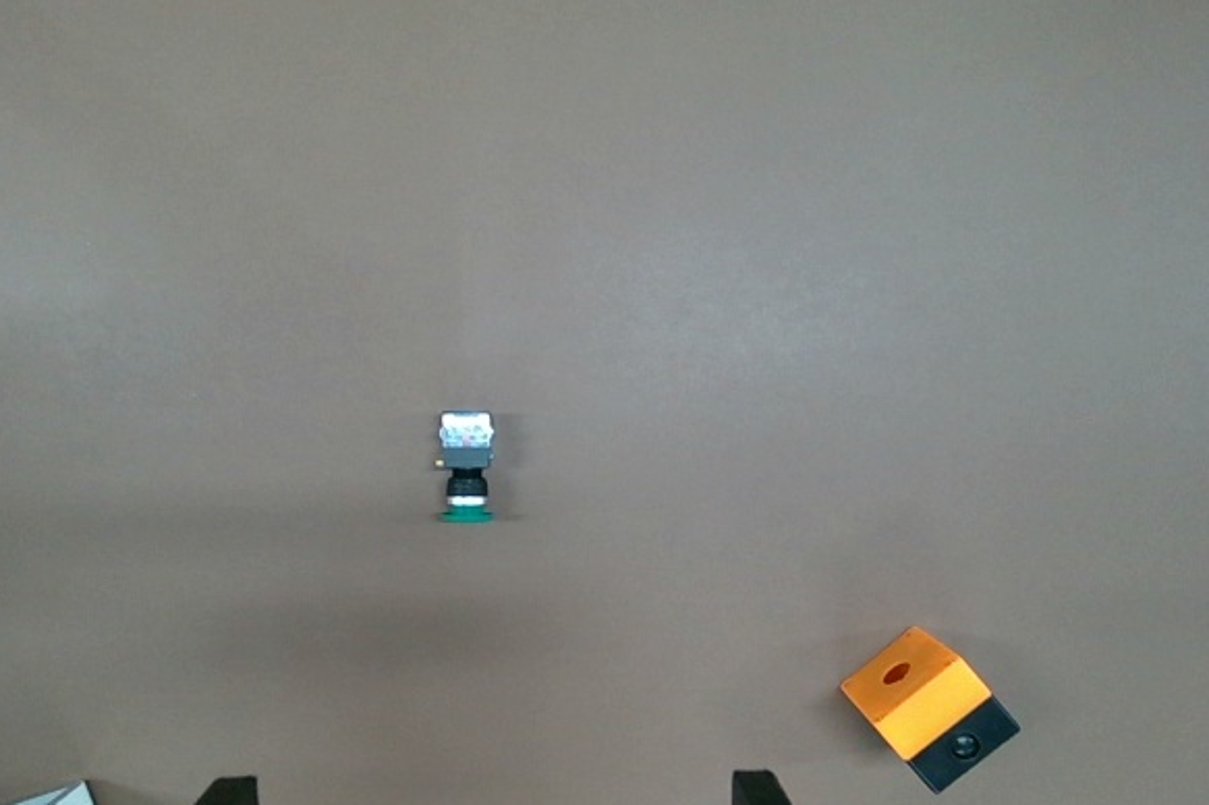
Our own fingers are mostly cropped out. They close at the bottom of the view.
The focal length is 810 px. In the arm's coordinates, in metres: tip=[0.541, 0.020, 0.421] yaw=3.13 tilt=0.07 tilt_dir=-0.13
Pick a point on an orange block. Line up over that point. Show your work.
Orange block: at (915, 689)
Spot straight below the gripper: (568, 513)
Error right in the picture ≈ 0.227 m
Error up in the picture ≈ -0.108 m
Picture right, in the arm's axes = (cos(yaw), sin(yaw)) = (cos(3.13), sin(3.13)) = (-1.000, 0.012)
Picture up, in the arm's axes = (-sin(yaw), cos(yaw)) = (-0.012, -1.000)
Move = error right × picture right + error up × picture up = 0.227 × (-1.000, 0.012) + (-0.108) × (-0.012, -1.000) = (-0.226, 0.111) m
Target = tip + move = (0.541, 0.020) + (-0.226, 0.111) = (0.315, 0.131) m
Length of the move = √((-0.226)² + 0.111²) = 0.252 m
Lined up already (within 0.02 m)? 0.252 ≥ 0.02, so no
